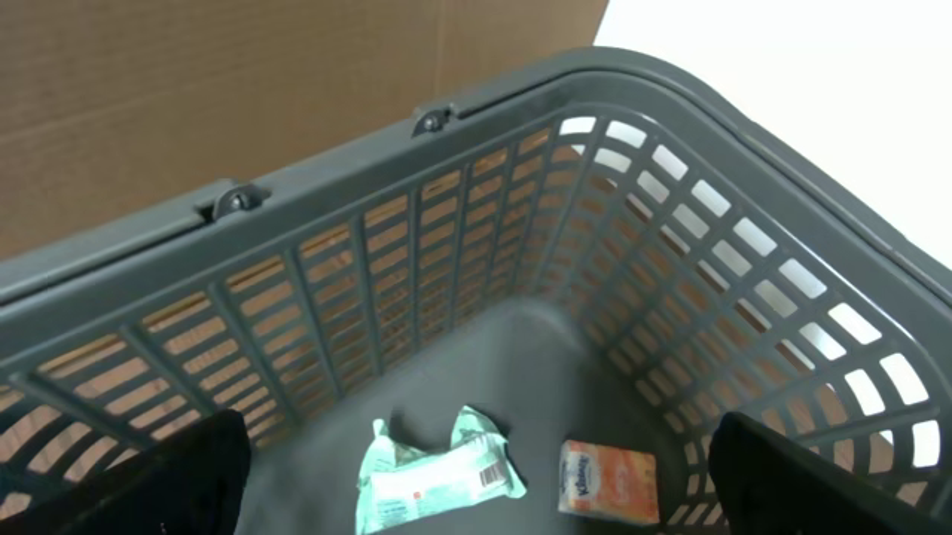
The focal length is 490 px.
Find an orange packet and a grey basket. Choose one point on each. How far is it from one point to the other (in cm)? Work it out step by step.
Orange packet: at (610, 483), depth ≈ 37.0 cm
Grey basket: at (576, 190), depth ≈ 36.3 cm
Gap in the image plane ≈ 22.6 cm
Depth gap = 37.0 - 36.3 = 0.7 cm
Straight-line distance = √(gap in the image plane² + depth gap²) = √(22.6² + 0.7²) = 22.6 cm
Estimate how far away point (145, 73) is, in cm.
28.6
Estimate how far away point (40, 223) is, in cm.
31.7
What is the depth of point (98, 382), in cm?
21.3
